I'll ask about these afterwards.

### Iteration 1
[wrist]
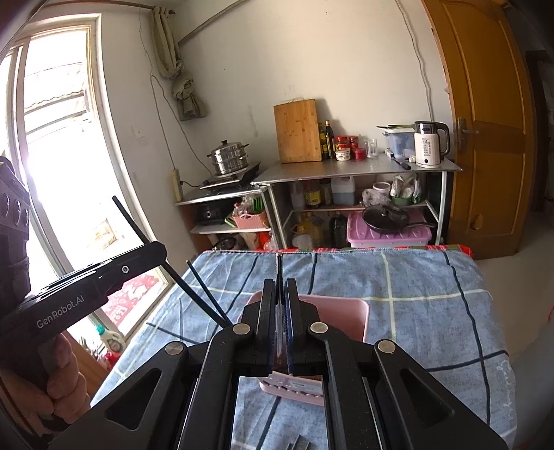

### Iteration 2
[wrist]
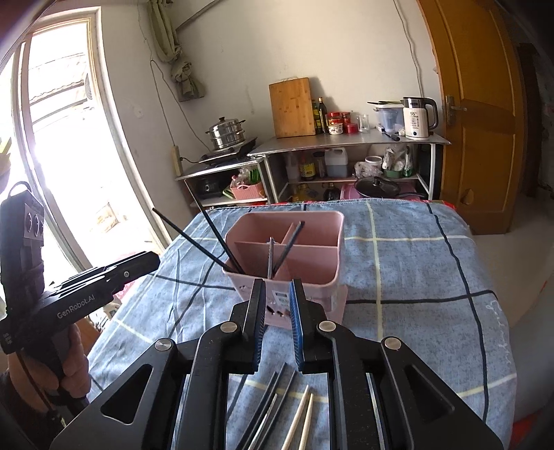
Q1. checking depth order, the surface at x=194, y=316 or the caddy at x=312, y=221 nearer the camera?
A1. the caddy at x=312, y=221

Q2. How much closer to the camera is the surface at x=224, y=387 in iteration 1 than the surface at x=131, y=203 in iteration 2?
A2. 129.3 centimetres

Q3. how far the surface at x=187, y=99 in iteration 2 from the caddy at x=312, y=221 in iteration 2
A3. about 183.3 centimetres

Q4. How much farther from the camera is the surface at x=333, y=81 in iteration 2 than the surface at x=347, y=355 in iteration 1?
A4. 113.3 centimetres

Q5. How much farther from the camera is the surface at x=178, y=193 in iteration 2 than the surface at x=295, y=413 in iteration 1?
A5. 131.0 centimetres

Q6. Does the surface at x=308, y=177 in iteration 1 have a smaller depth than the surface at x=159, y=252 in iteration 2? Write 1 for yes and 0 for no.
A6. 1

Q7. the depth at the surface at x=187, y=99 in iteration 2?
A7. about 147.3 centimetres

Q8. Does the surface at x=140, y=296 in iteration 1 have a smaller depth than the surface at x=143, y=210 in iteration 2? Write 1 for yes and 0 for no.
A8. 0

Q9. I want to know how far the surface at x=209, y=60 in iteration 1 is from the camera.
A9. about 133.1 centimetres

